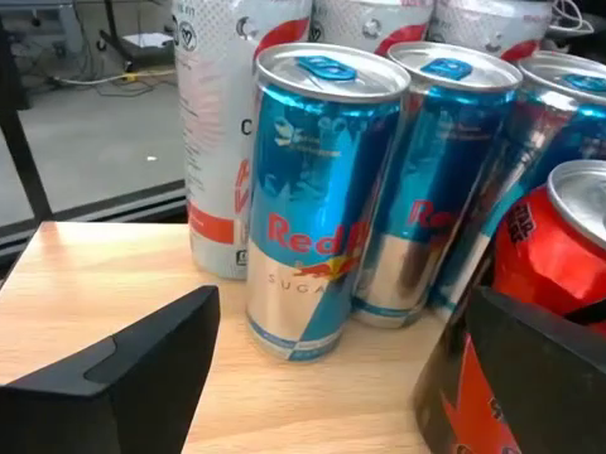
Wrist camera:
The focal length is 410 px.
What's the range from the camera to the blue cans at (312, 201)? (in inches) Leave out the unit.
5.6
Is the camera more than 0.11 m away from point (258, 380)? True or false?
true
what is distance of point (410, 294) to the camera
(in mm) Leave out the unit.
205
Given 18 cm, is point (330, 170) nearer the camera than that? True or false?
true
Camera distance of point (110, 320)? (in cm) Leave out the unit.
20.9
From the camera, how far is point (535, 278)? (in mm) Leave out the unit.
106
